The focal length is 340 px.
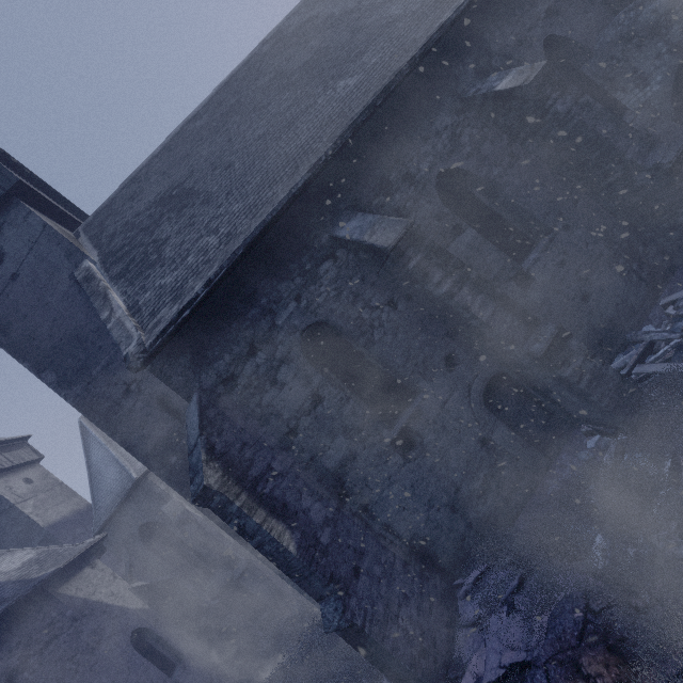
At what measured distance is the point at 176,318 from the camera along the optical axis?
575 centimetres

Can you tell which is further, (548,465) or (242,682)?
(242,682)

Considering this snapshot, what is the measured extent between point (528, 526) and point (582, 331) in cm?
398

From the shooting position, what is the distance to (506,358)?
6250 mm

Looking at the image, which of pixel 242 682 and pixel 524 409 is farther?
pixel 242 682

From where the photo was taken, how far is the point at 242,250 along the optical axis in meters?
6.03

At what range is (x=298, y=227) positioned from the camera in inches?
269

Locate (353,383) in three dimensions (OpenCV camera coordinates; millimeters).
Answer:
(247, 849, 6875)

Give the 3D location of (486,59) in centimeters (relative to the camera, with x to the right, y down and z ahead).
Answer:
(323, -630, 762)

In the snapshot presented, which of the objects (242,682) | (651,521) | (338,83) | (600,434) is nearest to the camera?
(651,521)

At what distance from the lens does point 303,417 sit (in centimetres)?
640

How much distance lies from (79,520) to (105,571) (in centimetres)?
707

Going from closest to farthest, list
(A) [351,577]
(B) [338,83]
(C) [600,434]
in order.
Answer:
1. (A) [351,577]
2. (C) [600,434]
3. (B) [338,83]

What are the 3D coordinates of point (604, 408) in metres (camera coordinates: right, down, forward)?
(4.15, 1.05, 5.39)

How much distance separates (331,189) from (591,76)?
708 centimetres

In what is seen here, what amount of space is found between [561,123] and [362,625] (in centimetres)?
931

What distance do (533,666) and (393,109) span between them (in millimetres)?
9482

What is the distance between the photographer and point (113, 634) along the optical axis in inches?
426

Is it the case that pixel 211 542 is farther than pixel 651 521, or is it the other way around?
pixel 211 542

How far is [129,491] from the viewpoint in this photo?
13.5 m

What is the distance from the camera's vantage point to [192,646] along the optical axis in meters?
12.4

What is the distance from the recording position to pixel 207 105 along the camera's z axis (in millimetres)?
11086

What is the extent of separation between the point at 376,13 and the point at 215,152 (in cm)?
570
